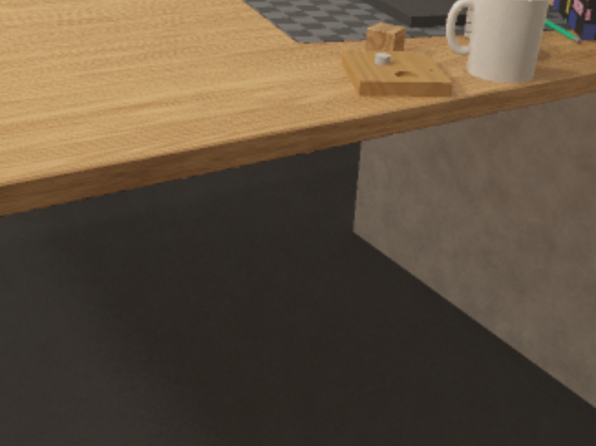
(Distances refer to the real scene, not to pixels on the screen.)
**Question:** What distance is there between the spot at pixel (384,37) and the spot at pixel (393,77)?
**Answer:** 11.3 centimetres

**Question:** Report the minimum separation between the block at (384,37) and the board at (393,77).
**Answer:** 0.7 centimetres

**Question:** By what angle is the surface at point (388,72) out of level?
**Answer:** 4°

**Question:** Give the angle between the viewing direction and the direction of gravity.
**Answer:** 62°

